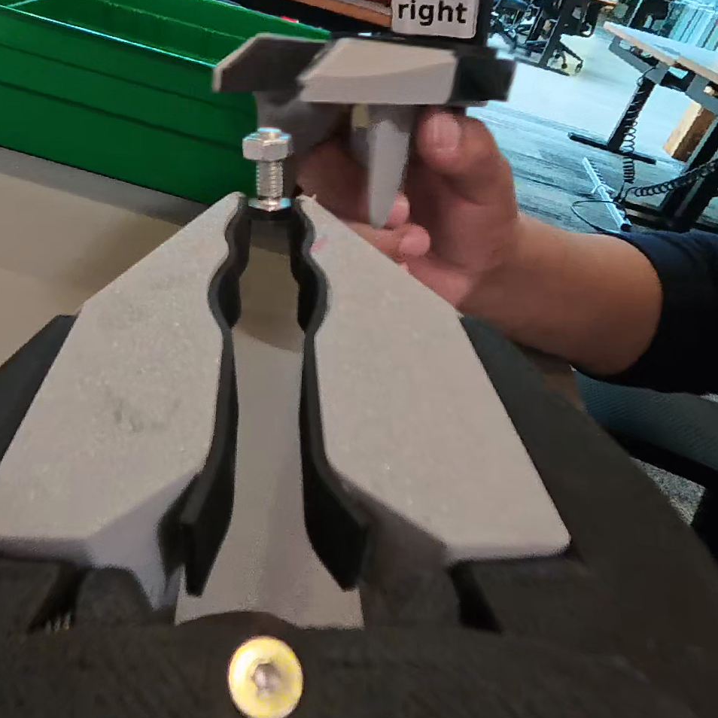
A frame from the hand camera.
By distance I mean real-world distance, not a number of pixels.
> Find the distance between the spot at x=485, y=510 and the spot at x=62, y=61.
39.4 cm
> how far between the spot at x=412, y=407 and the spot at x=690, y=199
333.3 cm
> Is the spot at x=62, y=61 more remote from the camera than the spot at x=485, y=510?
yes
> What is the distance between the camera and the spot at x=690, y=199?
295.8 cm
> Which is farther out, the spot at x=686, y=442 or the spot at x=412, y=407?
the spot at x=686, y=442
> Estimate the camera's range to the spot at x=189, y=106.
35.9 cm
